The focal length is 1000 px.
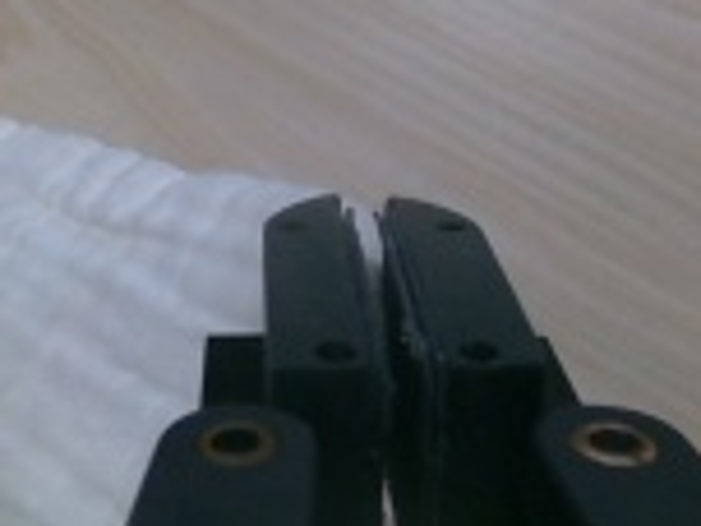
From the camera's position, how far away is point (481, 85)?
213mm

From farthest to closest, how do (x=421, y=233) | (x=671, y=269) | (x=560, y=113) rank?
(x=560, y=113) → (x=671, y=269) → (x=421, y=233)

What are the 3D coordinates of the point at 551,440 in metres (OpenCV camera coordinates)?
(0.014, 0.012, 0.072)

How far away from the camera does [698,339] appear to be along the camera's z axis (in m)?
0.17

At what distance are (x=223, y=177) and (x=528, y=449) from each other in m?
0.14

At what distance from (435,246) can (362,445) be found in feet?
0.08

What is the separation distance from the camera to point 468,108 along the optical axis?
209 millimetres

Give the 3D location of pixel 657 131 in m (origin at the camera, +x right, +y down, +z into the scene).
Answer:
(0.060, -0.026, 0.202)

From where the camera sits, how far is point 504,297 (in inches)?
3.48

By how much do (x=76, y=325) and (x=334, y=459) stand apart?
4.32 inches

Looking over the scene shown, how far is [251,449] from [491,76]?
0.16 m

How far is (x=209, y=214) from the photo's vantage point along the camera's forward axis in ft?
0.62

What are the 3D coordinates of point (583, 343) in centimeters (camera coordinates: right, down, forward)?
(3.9, 1.4, 17.5)

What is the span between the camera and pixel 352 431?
7.9 centimetres

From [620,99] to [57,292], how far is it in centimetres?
11.8

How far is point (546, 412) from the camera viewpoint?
79 mm

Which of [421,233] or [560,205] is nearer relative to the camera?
[421,233]

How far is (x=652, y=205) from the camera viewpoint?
191 mm

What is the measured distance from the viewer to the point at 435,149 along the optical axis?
0.20 meters

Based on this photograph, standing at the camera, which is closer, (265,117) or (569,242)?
(569,242)

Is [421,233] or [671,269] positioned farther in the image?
[671,269]

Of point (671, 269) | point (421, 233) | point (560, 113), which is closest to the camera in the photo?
point (421, 233)

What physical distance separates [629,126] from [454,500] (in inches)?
5.50
